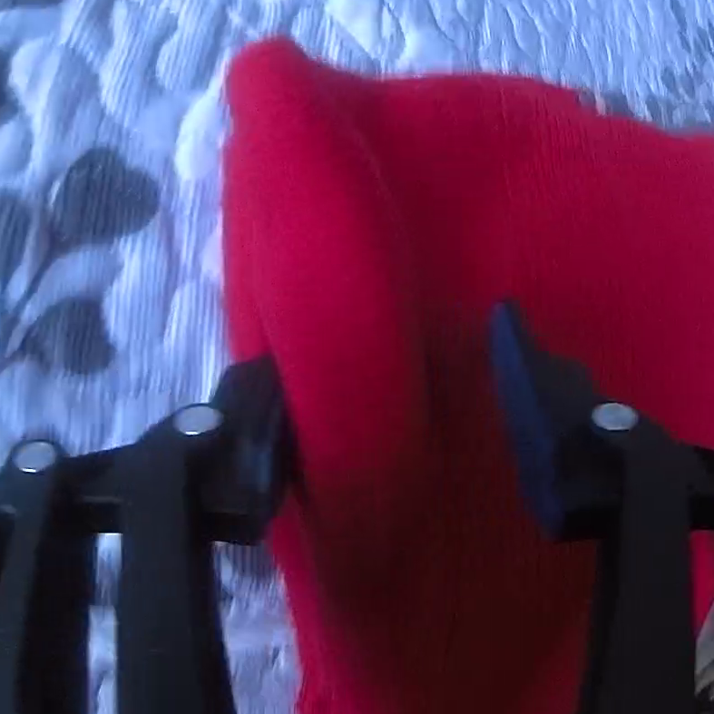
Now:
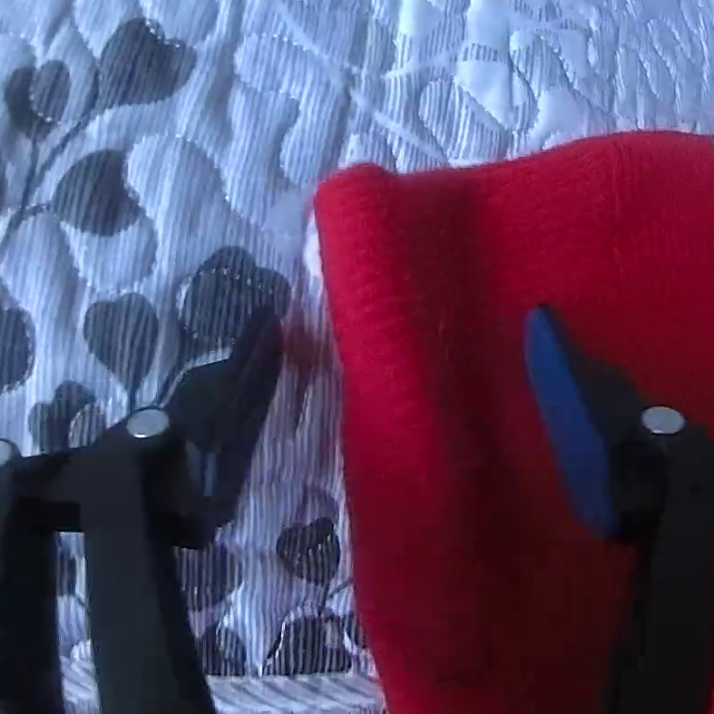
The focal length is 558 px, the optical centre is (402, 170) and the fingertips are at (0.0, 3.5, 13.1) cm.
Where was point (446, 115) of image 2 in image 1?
[316, 39]
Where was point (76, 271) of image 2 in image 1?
out of view
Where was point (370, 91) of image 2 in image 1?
[246, 11]
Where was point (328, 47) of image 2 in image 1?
out of view
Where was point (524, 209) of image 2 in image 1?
[421, 125]
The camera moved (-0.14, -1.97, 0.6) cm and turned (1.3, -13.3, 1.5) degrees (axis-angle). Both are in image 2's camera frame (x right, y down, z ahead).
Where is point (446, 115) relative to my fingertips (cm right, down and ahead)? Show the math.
Same point in image 1: (316, 39)
Lens distortion: small
Without the rotation = (316, 39) rotated by (-1.3, 13.3, -1.5) degrees = (443, 54)
Parallax in y = 54 - 115 = -61 px
Pixels from centre = 54 - 170 = -116 px
Depth = (focal length * move down - pixels from centre * move ahead) / parallax = (558 * (-1.97) - (-116) * 0.6) / (-61) = (-1099.26 - (-69.6)) / (-61) = -1029.66 / (-61) = 16.9 cm
Right of the camera = (x - centre x) * depth / focal length = (446 - 402) * 16.9 / 558 = 1.3 cm
Down from the camera = (y - centre y) * depth / focal length = (115 - 170) * 16.9 / 558 = -1.7 cm
Offset = (right, down, depth) - fingertips = (1.3, -1.7, 16.9) - (0.0, 3.5, 13.1) = (1.3, -5.2, 3.8) cm
If I closed now, would that point be between the fingertips? no
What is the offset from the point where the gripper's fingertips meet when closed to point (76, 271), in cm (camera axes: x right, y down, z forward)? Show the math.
Same point in image 1: out of view, so can't triangulate
Depth by eye ~ 11.1 cm
Right of the camera ~ -7.5 cm
Down from the camera ~ 2.3 cm
Offset = (right, down, depth) - fingertips = (-7.5, 2.3, 11.1) - (0.0, 3.5, 13.1) = (-7.5, -1.2, -2.0) cm
If I closed now, would that point be between the fingertips? no
